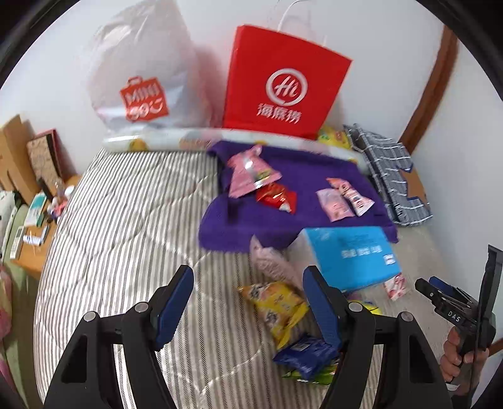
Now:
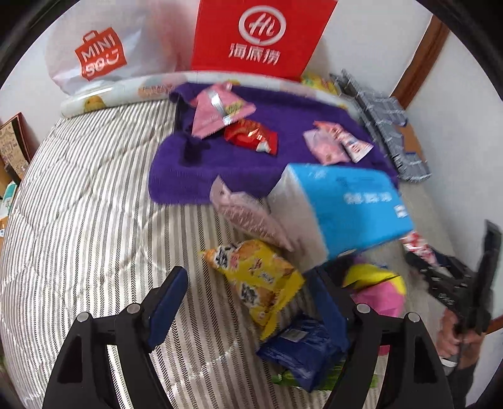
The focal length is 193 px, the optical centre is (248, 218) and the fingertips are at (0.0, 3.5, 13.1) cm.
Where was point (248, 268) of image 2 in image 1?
[273, 300]
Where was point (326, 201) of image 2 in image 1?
[328, 257]
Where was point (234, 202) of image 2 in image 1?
[265, 256]
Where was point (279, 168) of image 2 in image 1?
[296, 228]
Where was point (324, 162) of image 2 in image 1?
[332, 218]
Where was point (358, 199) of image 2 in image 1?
[352, 254]
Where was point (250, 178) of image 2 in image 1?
[275, 235]
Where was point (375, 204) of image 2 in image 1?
[367, 256]
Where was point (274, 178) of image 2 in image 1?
[293, 235]
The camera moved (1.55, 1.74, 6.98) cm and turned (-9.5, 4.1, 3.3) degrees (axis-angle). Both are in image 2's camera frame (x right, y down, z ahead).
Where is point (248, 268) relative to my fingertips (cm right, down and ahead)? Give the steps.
Match in image 1: (273, 300)
Lens distortion: too large to triangulate
Estimated depth ~ 11.8 cm
Right of the camera = (x - centre x) * depth / focal length = (248 - 248) * 11.8 / 193 = 0.0 cm
Down from the camera = (y - centre y) * depth / focal length = (268 - 218) * 11.8 / 193 = 3.1 cm
From the fingertips = (right, down, depth) - fingertips = (0.0, 3.1, 11.8) - (0.0, 3.5, 13.1) = (0.0, -0.4, -1.3) cm
Would closing now pinch that exact spot? yes
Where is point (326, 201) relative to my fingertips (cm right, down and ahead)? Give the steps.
Match in image 1: (328, 257)
Lens distortion: too large to triangulate
Estimated depth ~ 14.1 cm
Right of the camera ~ 6.0 cm
Down from the camera ~ -1.3 cm
From the fingertips = (right, down, depth) - fingertips = (6.0, -1.3, 14.1) - (0.0, 3.5, 13.1) = (6.0, -4.8, 1.0) cm
Would closing now pinch that exact spot? no
